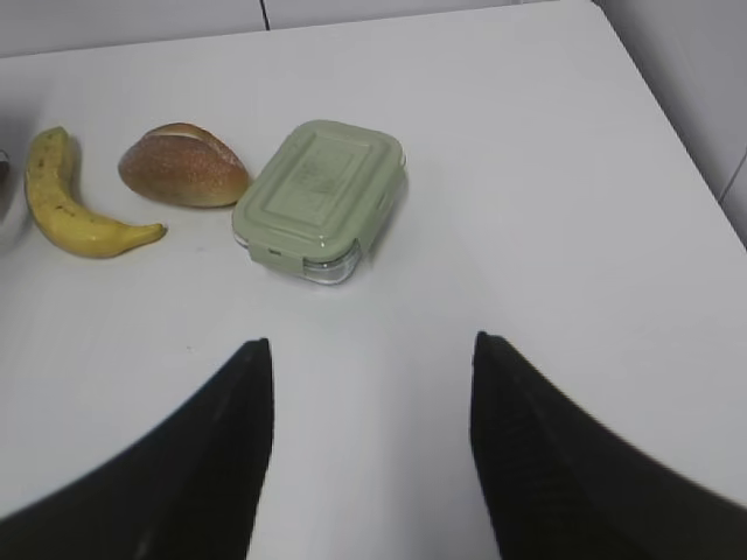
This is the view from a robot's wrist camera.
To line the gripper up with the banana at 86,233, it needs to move 22.7 cm left.
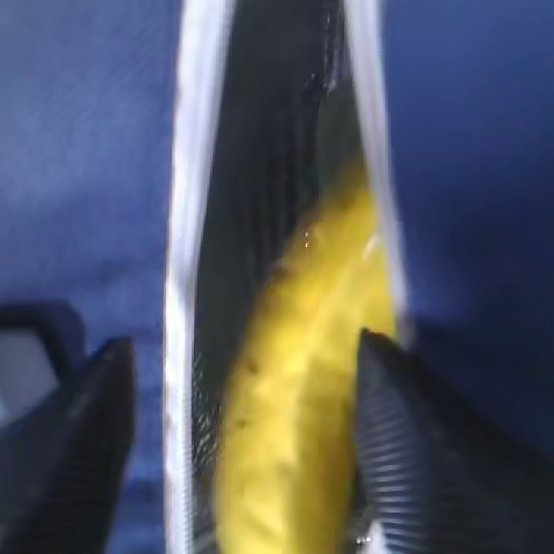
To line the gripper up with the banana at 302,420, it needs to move 1.3 cm right.
